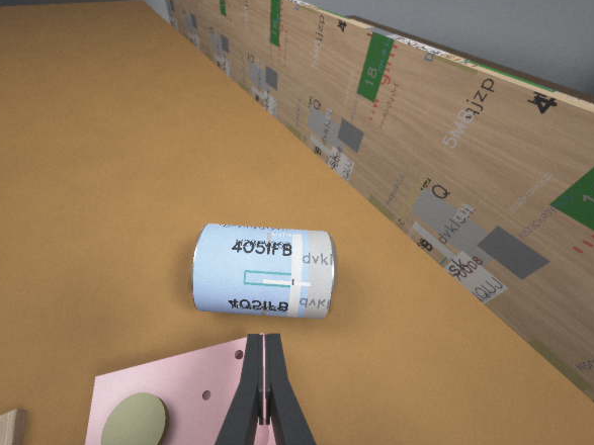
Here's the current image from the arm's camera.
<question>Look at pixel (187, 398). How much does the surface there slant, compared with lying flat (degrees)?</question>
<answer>0</answer>
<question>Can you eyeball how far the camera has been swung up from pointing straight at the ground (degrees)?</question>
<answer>42</answer>
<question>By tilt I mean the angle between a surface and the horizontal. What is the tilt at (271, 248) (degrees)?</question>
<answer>4</answer>
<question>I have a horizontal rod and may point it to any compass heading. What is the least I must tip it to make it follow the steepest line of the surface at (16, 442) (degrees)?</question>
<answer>88</answer>
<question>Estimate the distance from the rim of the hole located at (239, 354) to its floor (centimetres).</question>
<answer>0.9</answer>
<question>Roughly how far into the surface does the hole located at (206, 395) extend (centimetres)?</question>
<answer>0.5</answer>
